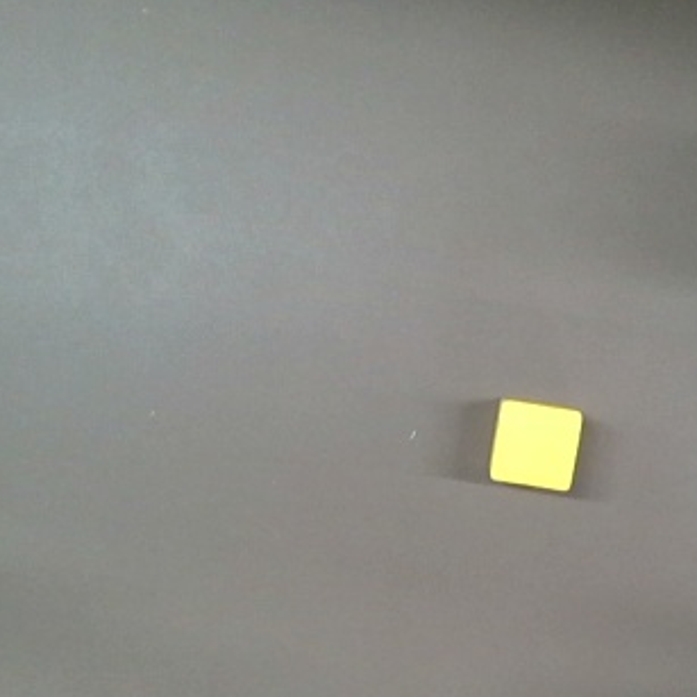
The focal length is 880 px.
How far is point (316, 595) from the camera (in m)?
0.597
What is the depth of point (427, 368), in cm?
58.1
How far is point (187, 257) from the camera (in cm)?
57.4
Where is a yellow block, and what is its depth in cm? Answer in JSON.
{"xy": [534, 443], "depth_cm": 53.6}
